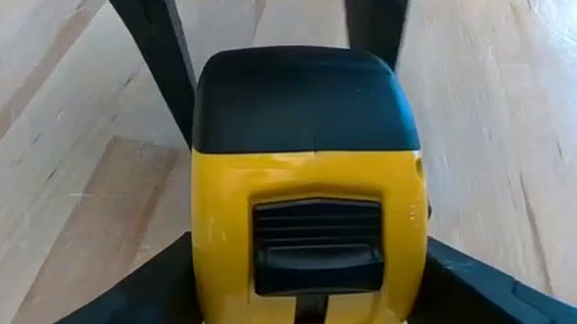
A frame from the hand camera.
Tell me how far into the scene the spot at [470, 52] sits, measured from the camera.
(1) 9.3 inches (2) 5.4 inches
1
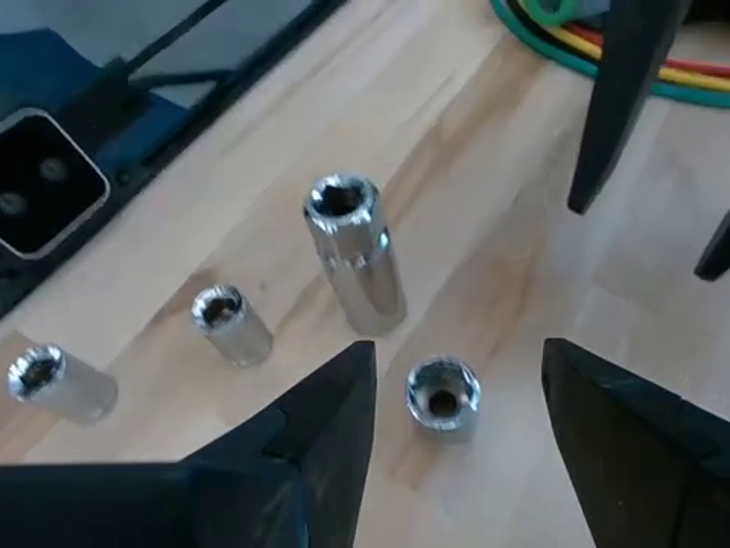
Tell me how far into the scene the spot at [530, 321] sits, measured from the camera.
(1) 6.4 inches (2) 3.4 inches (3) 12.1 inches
1
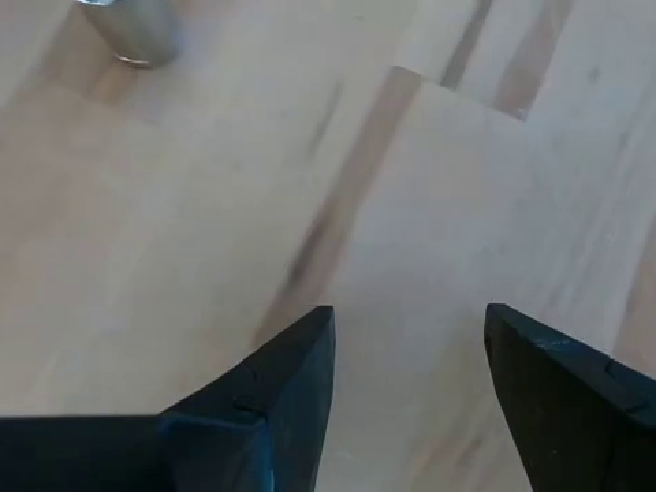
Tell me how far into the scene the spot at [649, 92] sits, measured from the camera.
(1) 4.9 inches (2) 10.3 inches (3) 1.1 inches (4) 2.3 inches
1
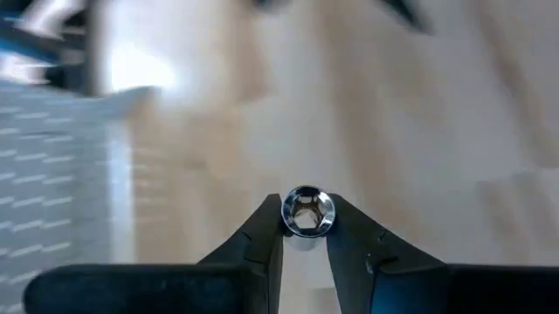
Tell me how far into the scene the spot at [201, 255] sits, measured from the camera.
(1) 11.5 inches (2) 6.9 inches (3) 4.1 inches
1
